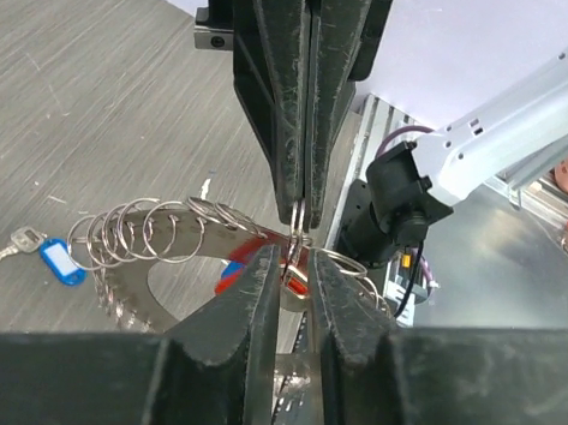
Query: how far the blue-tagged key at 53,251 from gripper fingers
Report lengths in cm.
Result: 33.8cm
